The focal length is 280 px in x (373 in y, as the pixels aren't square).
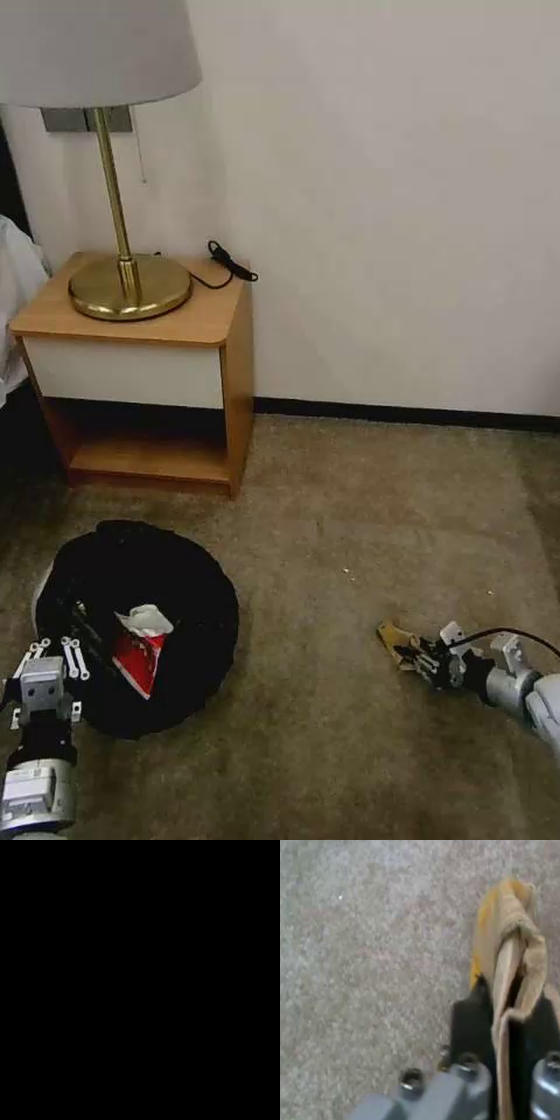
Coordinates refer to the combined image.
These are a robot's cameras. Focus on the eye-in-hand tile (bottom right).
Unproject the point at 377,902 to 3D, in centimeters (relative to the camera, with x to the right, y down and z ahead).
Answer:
(-2.5, -3.5, 18.2)

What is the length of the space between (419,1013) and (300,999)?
0.220 ft

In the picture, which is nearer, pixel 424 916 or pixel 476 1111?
pixel 476 1111

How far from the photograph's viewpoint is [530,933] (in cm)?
10.8

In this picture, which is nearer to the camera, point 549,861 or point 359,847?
point 549,861

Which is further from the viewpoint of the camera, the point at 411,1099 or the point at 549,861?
the point at 549,861

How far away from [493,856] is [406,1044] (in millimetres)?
103

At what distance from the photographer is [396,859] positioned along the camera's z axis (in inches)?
7.60

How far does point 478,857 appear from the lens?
6.95 inches

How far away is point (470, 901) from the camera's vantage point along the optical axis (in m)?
0.164

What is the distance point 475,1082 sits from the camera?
83 mm

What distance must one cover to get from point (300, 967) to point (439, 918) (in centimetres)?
8.2

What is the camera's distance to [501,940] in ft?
0.368

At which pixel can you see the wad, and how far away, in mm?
[510,939], 110 mm

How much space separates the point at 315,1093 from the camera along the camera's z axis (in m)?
0.140

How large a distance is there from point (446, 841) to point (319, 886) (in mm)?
86

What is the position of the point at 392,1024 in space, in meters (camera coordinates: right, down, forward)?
(-0.013, 0.017, 0.144)

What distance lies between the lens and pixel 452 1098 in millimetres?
72
